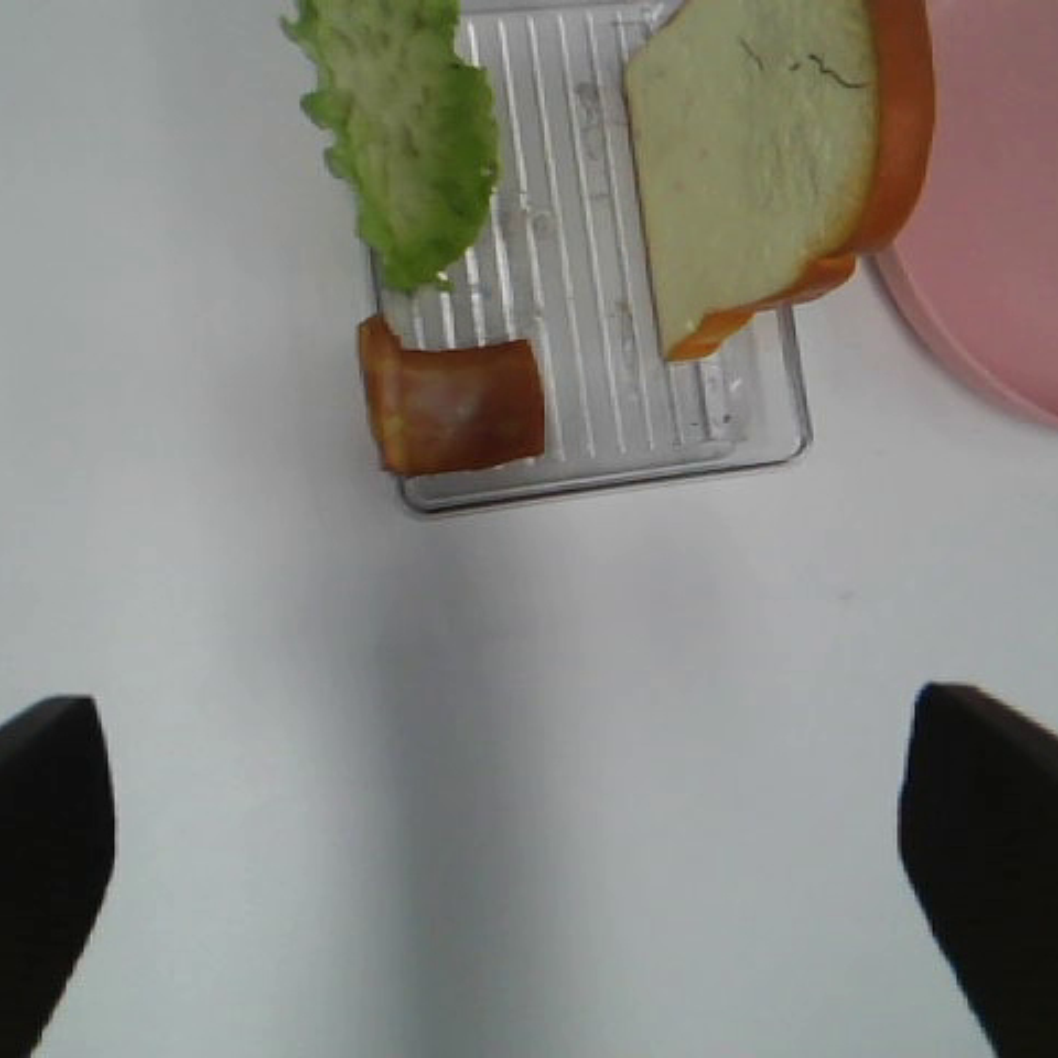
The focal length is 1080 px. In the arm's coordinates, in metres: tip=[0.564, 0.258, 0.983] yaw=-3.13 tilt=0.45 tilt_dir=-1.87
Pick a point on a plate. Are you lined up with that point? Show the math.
Plate: at (1050, 265)
Spot straight below the gripper: (379, 617)
Gap right in the picture: about 0.250 m
Gap up in the picture: about 0.134 m
Picture right, in the arm's axes = (cos(yaw), sin(yaw)) = (cos(-3.13), sin(-3.13)) = (-1.000, -0.012)
Picture up, in the arm's axes = (-sin(yaw), cos(yaw)) = (0.012, -1.000)
Move = gap right * picture right + gap up * picture up = 0.250 * (-1.000, -0.012) + 0.134 * (0.012, -1.000) = (-0.248, -0.137) m
Goal = tip + move = (0.564, 0.258) + (-0.248, -0.137) = (0.316, 0.121) m
Length of the move = sqrt((-0.248)^2 + (-0.137)^2) = 0.283 m
Lined up (within 0.02 m)? 0.283 >= 0.02, so no
